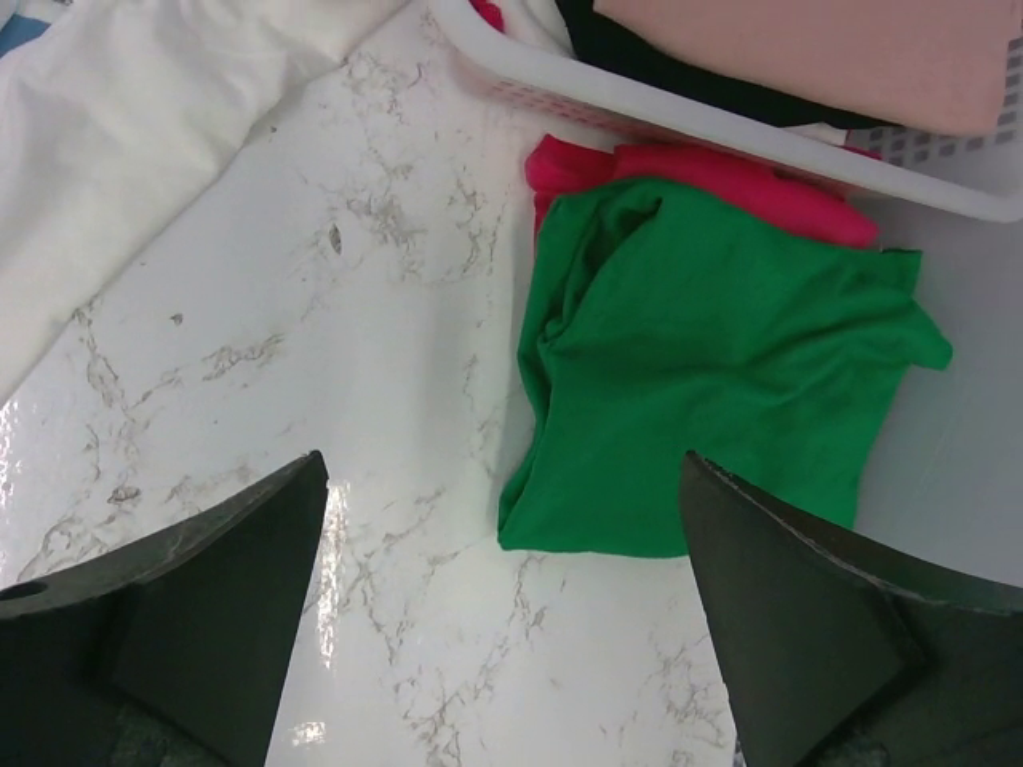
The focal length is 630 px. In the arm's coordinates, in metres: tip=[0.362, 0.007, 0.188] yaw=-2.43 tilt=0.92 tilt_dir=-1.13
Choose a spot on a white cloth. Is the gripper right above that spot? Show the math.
White cloth: at (133, 103)
Spot straight below the gripper: (386, 430)
Offset right in the image ~ -0.112 m
Offset up in the image ~ 0.148 m
Image right, in the arm's axes = (cos(yaw), sin(yaw)) = (cos(-2.43), sin(-2.43)) = (-0.757, -0.653)
Image up, in the arm's axes = (-sin(yaw), cos(yaw)) = (0.653, -0.757)
Move = offset right * image right + offset up * image up = -0.112 * (-0.757, -0.653) + 0.148 * (0.653, -0.757) = (0.181, -0.039) m
Goal = tip + move = (0.362, 0.007) + (0.181, -0.039) = (0.543, -0.032) m
Distance to move = sqrt(0.181**2 + (-0.039)**2) = 0.185 m
Lined up (within 0.02 m)? 0.185 >= 0.02, so no
